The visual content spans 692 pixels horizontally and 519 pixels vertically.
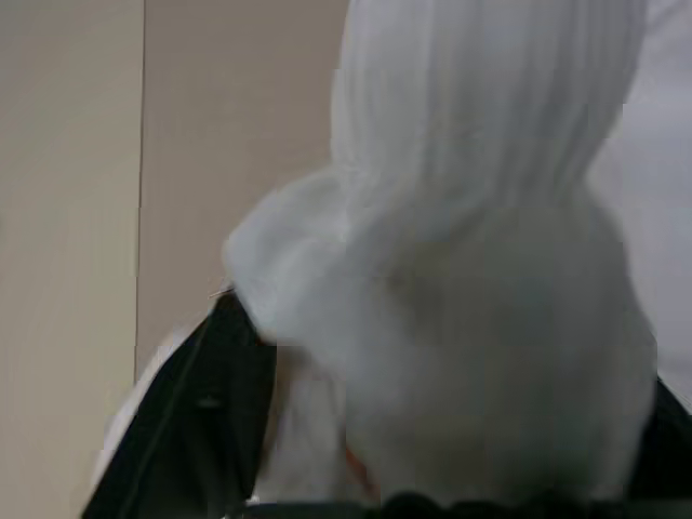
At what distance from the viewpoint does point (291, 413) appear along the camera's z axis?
84 millimetres

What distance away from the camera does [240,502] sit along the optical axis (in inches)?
2.88

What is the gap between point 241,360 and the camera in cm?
7.2

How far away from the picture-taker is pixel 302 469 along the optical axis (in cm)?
8.1

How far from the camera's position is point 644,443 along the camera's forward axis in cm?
6.7

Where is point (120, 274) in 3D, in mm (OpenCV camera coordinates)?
(-152, 10, 285)

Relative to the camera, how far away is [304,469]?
0.266 ft

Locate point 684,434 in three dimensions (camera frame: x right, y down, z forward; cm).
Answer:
(5.2, 2.7, 6.4)

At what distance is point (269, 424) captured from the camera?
83 millimetres

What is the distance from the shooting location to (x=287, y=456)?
0.083 meters

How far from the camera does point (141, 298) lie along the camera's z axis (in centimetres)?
25.8

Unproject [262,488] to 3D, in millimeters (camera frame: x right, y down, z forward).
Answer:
(-16, 44, 80)
